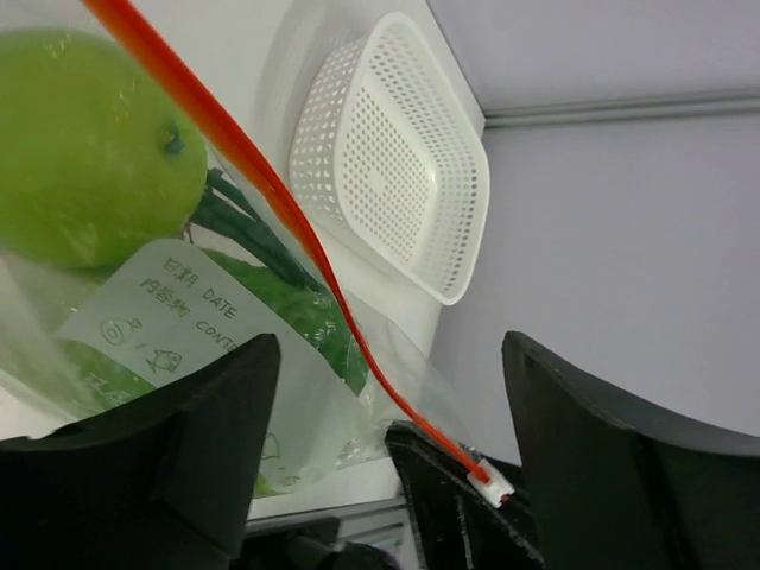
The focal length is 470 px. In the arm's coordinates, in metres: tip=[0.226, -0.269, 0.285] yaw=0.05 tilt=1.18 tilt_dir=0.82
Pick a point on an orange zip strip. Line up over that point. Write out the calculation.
Orange zip strip: at (157, 59)
Where the gripper would land: (302, 330)
Error right in the picture ≈ -0.043 m
Error up in the picture ≈ 0.083 m
Picture right, in the arm's axes = (cos(yaw), sin(yaw)) = (cos(0.05), sin(0.05)) = (0.999, 0.050)
Picture up, in the arm's axes = (-sin(yaw), cos(yaw)) = (-0.050, 0.999)
Move = error right × picture right + error up × picture up = -0.043 × (0.999, 0.050) + 0.083 × (-0.050, 0.999) = (-0.047, 0.081) m
New position = tip + move = (0.226, -0.269) + (-0.047, 0.081) = (0.179, -0.188) m
Distance to move = √((-0.047)² + 0.081²) = 0.094 m
Already lined up (within 0.02 m)? 0.094 ≥ 0.02, so no
